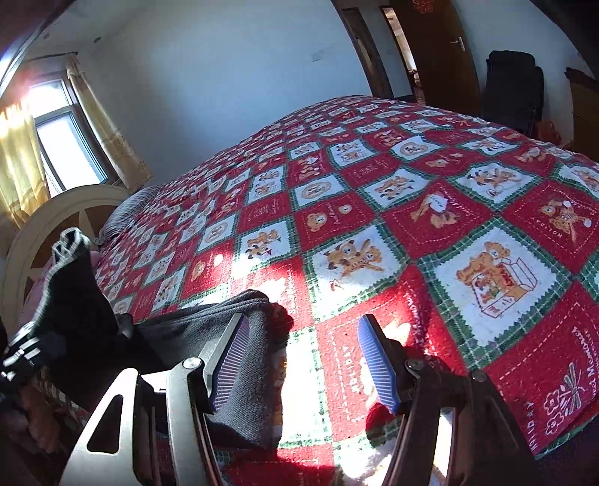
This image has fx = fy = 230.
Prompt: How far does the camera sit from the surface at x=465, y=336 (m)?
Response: 0.103 metres

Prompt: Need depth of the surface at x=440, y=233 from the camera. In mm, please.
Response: 169 millimetres

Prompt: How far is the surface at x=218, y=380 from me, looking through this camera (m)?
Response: 0.085 metres

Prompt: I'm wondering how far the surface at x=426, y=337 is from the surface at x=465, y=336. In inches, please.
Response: 1.0 inches

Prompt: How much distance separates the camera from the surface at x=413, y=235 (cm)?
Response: 18.3 centimetres

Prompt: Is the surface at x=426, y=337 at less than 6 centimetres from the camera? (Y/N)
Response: N

